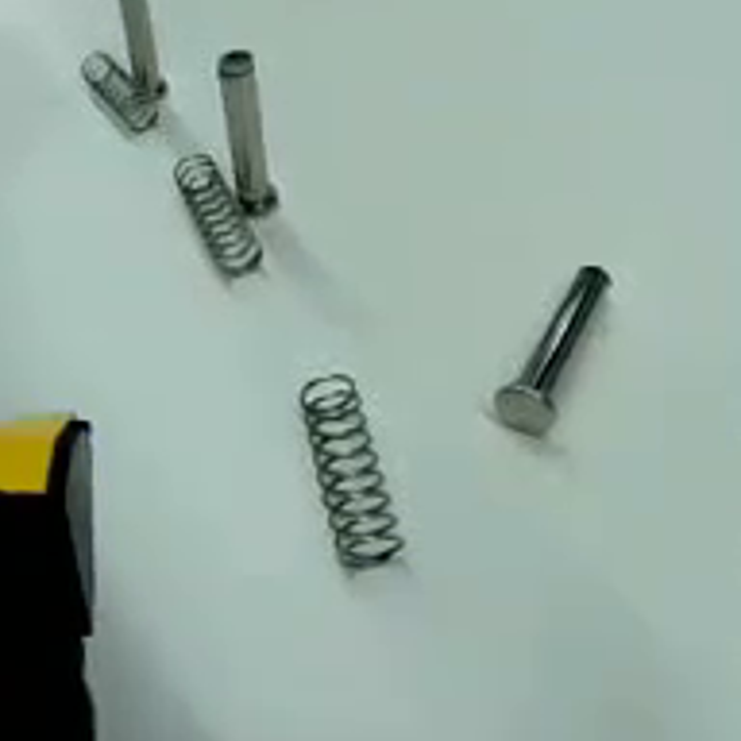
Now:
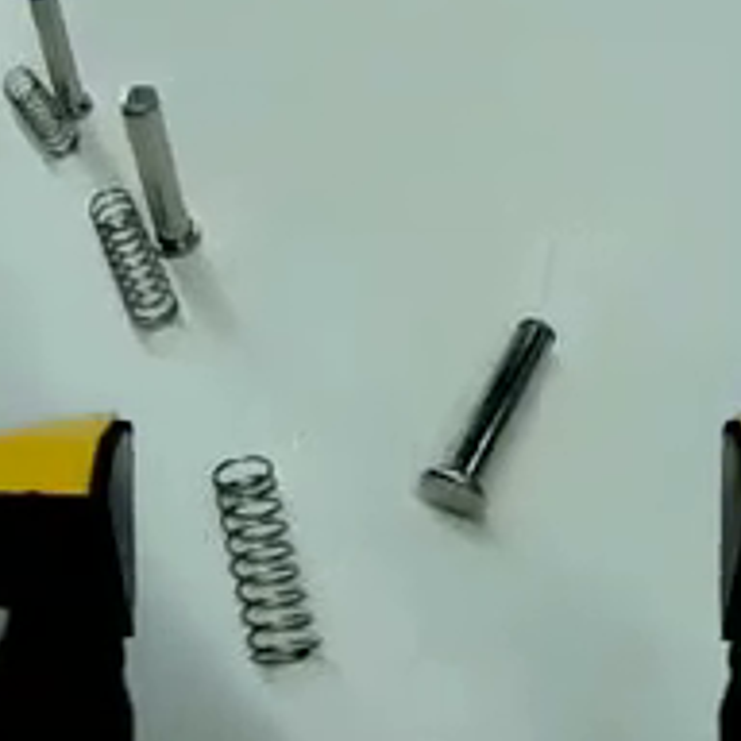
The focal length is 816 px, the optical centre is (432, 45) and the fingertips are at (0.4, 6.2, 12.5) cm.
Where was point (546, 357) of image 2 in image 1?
[603, 300]
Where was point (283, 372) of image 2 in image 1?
[355, 318]
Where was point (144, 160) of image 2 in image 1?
[236, 123]
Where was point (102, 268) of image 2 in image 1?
[186, 224]
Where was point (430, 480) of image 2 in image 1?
[504, 396]
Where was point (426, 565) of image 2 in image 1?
[498, 477]
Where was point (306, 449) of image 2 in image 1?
[383, 378]
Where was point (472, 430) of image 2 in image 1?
[541, 352]
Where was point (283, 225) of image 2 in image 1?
[355, 192]
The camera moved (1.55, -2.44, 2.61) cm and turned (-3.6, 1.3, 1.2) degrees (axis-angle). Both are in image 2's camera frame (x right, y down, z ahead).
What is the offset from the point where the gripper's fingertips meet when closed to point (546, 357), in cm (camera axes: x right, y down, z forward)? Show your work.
Match in image 1: (603, 300)
Lens distortion: significant, but it mostly cancels in the depth
Without the rotation = (603, 300) rotated by (3.6, -1.3, -1.2) degrees = (586, 240)
Parallax in y = 240 - 357 = -117 px
Pixels from centre = 240 - 45 = 195 px
Depth = (focal length · move down - pixels from centre · move ahead) / parallax = (816 · (-2.44) - 195 · 2.61) / (-117) = (-1991.04 - 508.95) / (-117) = -2499.99 / (-117) = 21.4 cm
Right of the camera ≈ 3.2 cm
Down from the camera ≈ 8.7 cm
From the fingertips = (right, down, depth) - fingertips = (3.2, 8.7, 21.4) - (0.4, 6.2, 12.5) = (2.8, 2.5, 8.9) cm
Between the fingers? no
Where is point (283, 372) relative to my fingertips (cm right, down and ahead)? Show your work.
Match in image 1: (355, 318)
Lens distortion: too large to triangulate
Depth ≈ 20.7 cm
Right of the camera ≈ -4.1 cm
Down from the camera ≈ 8.9 cm
From the fingertips = (right, down, depth) - fingertips = (-4.1, 8.9, 20.7) - (0.4, 6.2, 12.5) = (-4.5, 2.7, 8.2) cm
Between the fingers? no
